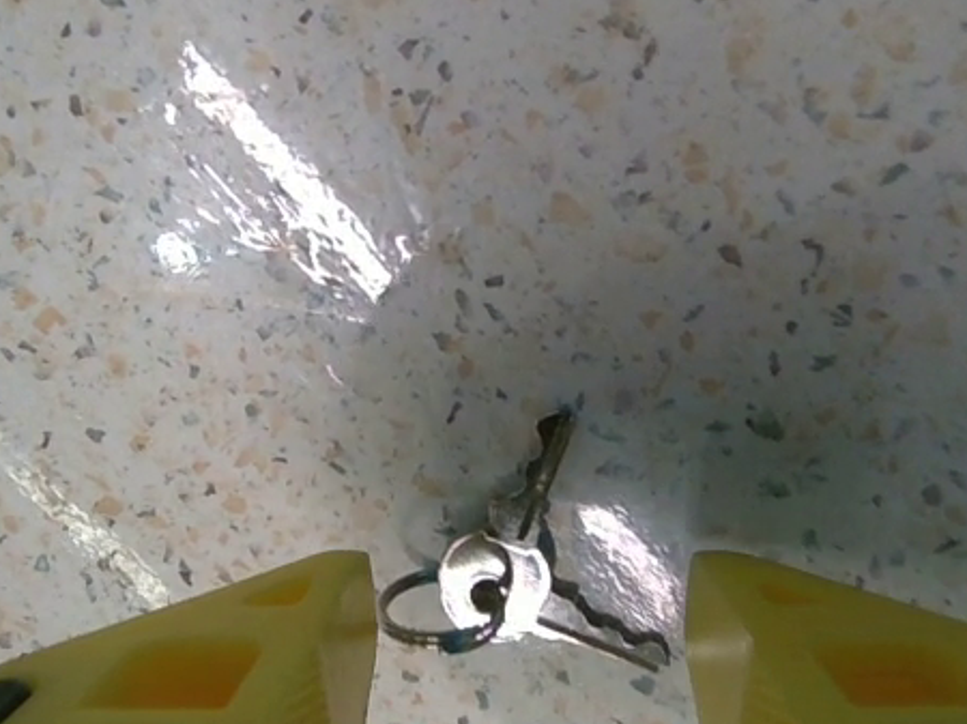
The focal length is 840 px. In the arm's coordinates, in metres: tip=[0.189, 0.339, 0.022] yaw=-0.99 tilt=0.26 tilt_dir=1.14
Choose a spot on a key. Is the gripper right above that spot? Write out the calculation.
Key: pixel (546, 471)
Spot straight below the gripper: (542, 533)
Offset right in the image ≈ 0.000 m
Offset up in the image ≈ 0.008 m
Image right, in the arm's axes = (cos(yaw), sin(yaw)) = (cos(-0.99), sin(-0.99)) = (0.549, -0.836)
Image up, in the arm's axes = (-sin(yaw), cos(yaw)) = (0.836, 0.549)
Move = offset right · image right + offset up · image up = 0.000 · (0.549, -0.836) + 0.008 · (0.836, 0.549) = (0.007, 0.004) m
Goal = tip + move = (0.189, 0.339) + (0.007, 0.004) = (0.196, 0.343) m
Length of the move = √(0.007² + 0.004²) = 0.008 m
Lined up (within 0.02 m)? 0.008 < 0.02, so yes
